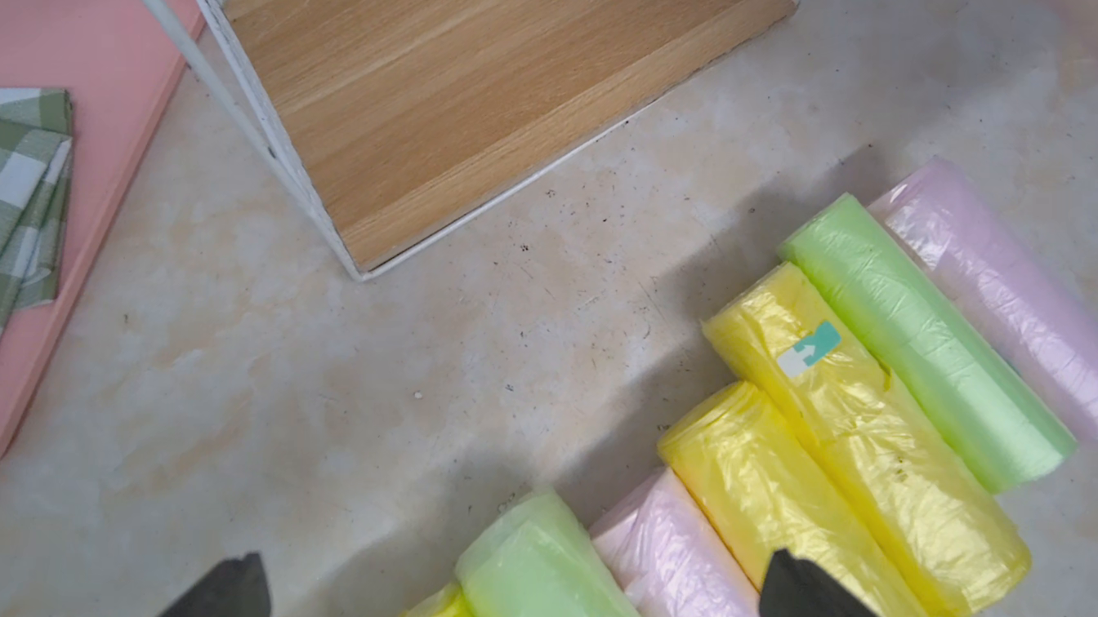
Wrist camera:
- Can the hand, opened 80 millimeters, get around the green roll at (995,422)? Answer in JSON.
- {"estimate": true}
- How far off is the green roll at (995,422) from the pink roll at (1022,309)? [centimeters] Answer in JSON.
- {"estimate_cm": 5.4}
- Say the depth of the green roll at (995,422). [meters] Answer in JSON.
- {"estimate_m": 0.220}
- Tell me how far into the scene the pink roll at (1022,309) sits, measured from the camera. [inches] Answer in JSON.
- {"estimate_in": 9.4}
